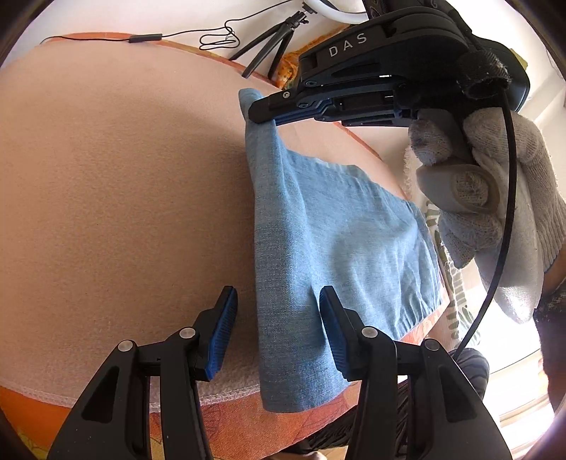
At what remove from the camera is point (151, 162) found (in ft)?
0.462

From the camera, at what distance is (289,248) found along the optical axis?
116 millimetres

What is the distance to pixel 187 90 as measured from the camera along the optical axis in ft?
0.714

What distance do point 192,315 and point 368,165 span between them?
0.553m

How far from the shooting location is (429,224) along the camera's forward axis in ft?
2.238

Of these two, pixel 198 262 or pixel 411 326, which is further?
pixel 411 326

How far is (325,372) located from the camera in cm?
9.9

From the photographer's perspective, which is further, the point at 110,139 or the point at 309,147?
the point at 309,147

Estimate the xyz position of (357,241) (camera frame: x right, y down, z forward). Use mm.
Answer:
(86, 7, 226)

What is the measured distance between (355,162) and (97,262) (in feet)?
1.610

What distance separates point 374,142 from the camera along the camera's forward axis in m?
0.780

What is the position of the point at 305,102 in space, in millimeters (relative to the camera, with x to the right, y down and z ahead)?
(17, -82, 116)

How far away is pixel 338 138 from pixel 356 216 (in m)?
0.304

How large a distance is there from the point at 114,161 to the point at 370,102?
0.184m

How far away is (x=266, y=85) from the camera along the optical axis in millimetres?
401

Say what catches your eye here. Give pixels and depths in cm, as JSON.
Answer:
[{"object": "pants", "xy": [339, 240], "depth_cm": 21.2}]

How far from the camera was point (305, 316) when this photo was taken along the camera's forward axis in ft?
0.349

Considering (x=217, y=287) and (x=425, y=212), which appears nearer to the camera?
(x=217, y=287)
